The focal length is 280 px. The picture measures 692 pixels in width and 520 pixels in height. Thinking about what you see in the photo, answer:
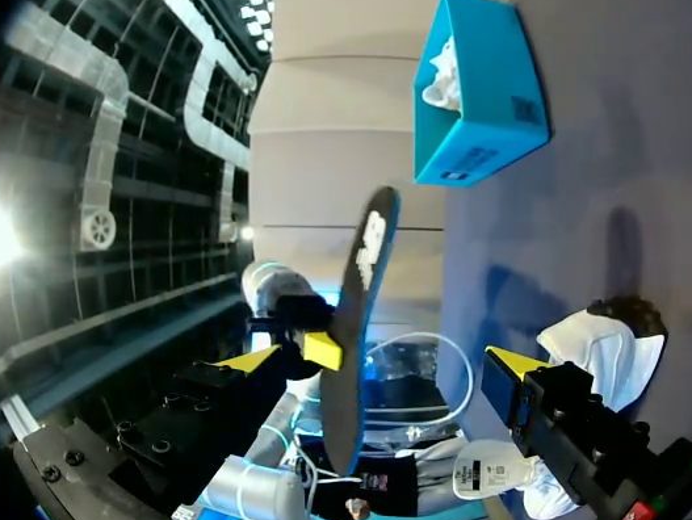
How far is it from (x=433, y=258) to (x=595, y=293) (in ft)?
5.72

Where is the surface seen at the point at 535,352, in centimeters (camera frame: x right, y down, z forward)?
(28.1, 14.6, 33.1)

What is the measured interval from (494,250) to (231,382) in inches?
21.15

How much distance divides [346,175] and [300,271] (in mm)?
775

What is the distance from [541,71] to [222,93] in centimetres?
647.5

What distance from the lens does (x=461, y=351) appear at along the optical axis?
2.183 feet

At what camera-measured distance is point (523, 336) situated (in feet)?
1.22

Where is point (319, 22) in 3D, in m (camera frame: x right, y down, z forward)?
(-0.287, -1.823, 1.560)

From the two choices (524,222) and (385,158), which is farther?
(385,158)

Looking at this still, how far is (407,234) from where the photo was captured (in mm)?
1885

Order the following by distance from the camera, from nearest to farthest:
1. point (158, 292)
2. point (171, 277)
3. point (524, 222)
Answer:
point (524, 222) < point (158, 292) < point (171, 277)

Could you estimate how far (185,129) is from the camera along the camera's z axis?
14.125 feet

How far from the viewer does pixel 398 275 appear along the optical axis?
6.500 ft

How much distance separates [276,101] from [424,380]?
246.3 cm

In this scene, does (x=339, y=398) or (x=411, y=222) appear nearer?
(x=339, y=398)

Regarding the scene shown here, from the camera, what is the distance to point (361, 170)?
69.93 inches

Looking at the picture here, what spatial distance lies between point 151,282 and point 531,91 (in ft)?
18.23

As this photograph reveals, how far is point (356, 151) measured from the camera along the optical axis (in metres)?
1.74

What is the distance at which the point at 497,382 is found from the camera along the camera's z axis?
0.311ft

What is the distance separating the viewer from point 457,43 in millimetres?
283

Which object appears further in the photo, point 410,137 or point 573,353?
point 410,137

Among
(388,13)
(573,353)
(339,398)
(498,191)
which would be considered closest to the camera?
(573,353)

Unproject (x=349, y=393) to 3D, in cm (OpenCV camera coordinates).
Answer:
(0.0, 10.4, 19.9)
